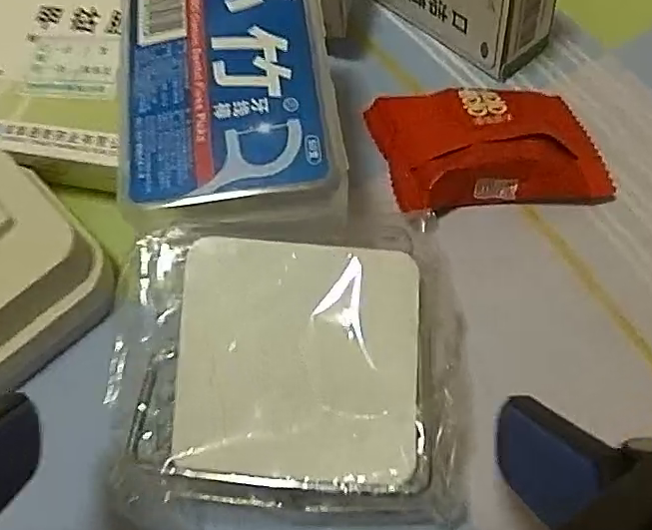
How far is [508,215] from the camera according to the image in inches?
8.85

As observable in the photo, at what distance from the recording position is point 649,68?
10.07 inches

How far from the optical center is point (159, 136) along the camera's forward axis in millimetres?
177

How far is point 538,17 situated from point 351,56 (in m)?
0.069

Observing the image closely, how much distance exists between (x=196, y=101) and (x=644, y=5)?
7.91 inches

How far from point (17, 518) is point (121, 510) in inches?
1.17

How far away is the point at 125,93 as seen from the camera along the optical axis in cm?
18.3

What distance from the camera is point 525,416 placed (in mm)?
130

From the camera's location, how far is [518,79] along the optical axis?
0.835 ft

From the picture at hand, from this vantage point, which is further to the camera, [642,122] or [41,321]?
[642,122]

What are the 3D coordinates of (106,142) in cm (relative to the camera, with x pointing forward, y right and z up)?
(21.2, -6.4, 3.6)

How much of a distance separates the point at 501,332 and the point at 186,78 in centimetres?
10.9

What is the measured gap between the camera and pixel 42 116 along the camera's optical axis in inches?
8.52

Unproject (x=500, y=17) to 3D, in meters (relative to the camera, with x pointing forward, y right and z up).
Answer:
(0.232, 0.058, 0.080)

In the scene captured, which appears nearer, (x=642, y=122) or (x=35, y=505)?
(x=35, y=505)

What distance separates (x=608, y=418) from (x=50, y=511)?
151mm

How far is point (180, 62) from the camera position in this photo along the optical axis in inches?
7.21

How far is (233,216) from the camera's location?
0.175 m

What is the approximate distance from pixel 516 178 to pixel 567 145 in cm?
2.4

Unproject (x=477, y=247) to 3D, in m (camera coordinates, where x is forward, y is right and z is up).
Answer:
(0.220, 0.045, 0.005)
